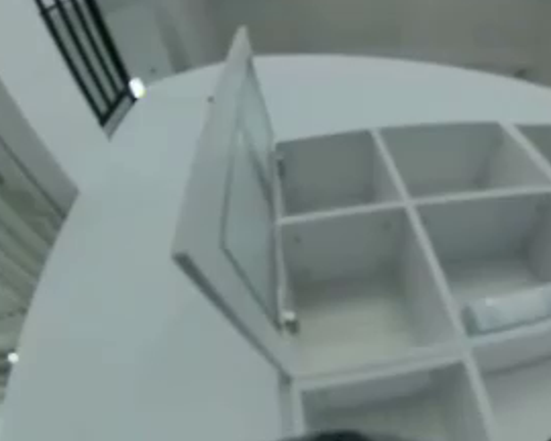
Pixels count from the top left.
I want to know how far point (98, 386) is from the camera.
a. 33.8 cm
b. 72.0 cm
b
Given the door located at (233, 219) and point (333, 390), return the one closer to the camera.
a. point (333, 390)
b. the door located at (233, 219)
b
how far away is point (484, 58) from the camera in this shot
a. 428.3 cm
b. 602.4 cm
a
Is distance camera to point (254, 274) smaller than 60 cm?
a. No
b. Yes
b
Along the viewing direction, how far away is point (198, 60)?
a. 1703.4 cm
b. 800.8 cm
c. 3623.4 cm
d. 376.4 cm
d
Measure point (166, 127) to the door located at (233, 219), straight line.
a. 230.4 cm
b. 157.7 cm
b
Along the viewing direction, how far away is point (166, 127)?
a. 172.5 cm
b. 344.4 cm
a
